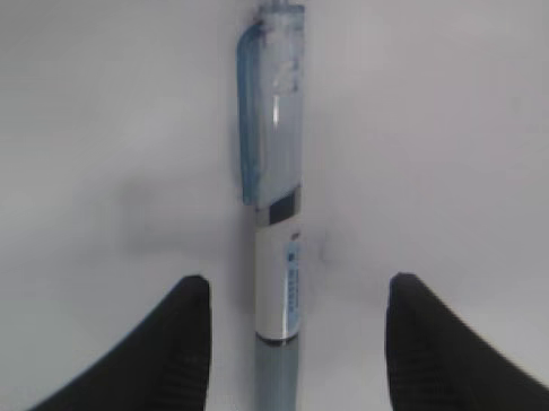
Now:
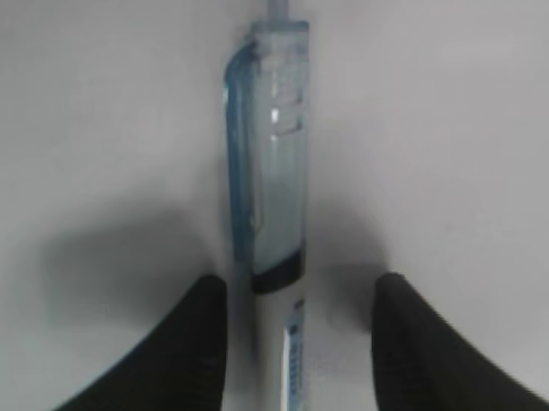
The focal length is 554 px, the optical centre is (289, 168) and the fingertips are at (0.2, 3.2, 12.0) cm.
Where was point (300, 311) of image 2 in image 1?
[296, 242]
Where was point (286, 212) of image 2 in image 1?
[285, 159]
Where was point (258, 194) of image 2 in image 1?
[262, 145]
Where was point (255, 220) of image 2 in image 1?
[260, 167]
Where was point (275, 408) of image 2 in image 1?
[276, 323]
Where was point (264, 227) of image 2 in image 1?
[267, 173]
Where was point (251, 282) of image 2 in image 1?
[255, 217]
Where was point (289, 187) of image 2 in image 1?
[288, 138]
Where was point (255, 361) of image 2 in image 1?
[258, 286]
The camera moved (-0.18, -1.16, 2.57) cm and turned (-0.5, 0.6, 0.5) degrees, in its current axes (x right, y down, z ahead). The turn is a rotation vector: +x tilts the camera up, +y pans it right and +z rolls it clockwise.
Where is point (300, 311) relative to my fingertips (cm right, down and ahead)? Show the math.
Match in image 1: (296, 242)
Lens distortion: small
Corrected for the turn = (296, 242) rotated by (0.5, -0.6, -0.5) degrees = (291, 237)
Shift in y = 237 - 311 = -74 px
Pixels from centre = 237 - 168 = 69 px
Depth = (focal length × move down - pixels from centre × move ahead) / shift = (554 × (-1.16) - 69 × 2.57) / (-74) = (-642.64 - 177.33) / (-74) = -819.97 / (-74) = 11.1 cm
Right of the camera = (x - centre x) × depth / focal length = (300 - 289) × 11.1 / 554 = 0.2 cm
Down from the camera = (y - centre y) × depth / focal length = (311 - 168) × 11.1 / 554 = 2.9 cm
From the fingertips = (right, down, depth) - fingertips = (0.2, 2.9, 11.1) - (0.2, 3.2, 12.0) = (0.0, -0.3, -0.9) cm
Between the fingers? yes
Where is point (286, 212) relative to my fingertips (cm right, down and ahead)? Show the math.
Match in image 1: (285, 159)
Lens distortion: small
Corrected for the turn = (285, 159) rotated by (0.5, -0.6, -0.5) degrees = (279, 154)
Shift in y = 154 - 212 = -58 px
Pixels from centre = 154 - 168 = -14 px
Depth = (focal length × move down - pixels from centre × move ahead) / shift = (554 × (-1.16) - (-14) × 2.57) / (-58) = (-642.64 - (-35.98)) / (-58) = -606.66 / (-58) = 10.5 cm
Right of the camera = (x - centre x) × depth / focal length = (286 - 289) × 10.5 / 554 = -0.1 cm
Down from the camera = (y - centre y) × depth / focal length = (212 - 168) × 10.5 / 554 = 0.8 cm
From the fingertips = (right, down, depth) - fingertips = (-0.1, 0.8, 10.5) - (0.2, 3.2, 12.0) = (-0.3, -2.4, -1.5) cm
Between the fingers? no
